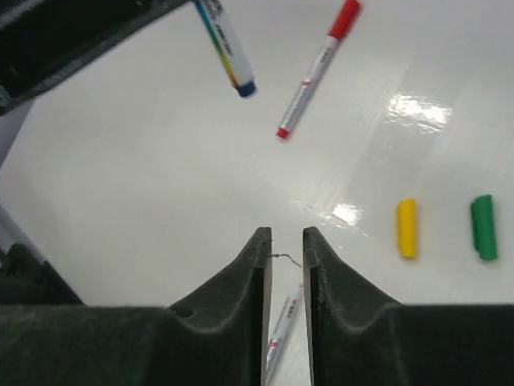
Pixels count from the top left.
### In Hebrew reading order, which of the blue cap at <247, 89> or the yellow cap at <405, 213> would be read last?
the blue cap

### Which is safer from a crop that removes the top part of the photo, the yellow cap at <405, 213> or the blue cap at <247, 89>?
the yellow cap

### If a box is put right beside the blue cap at <247, 89> on its right-hand side in the picture, is it horizontally closer to the yellow cap at <405, 213> than the blue cap at <247, 89> is?
yes

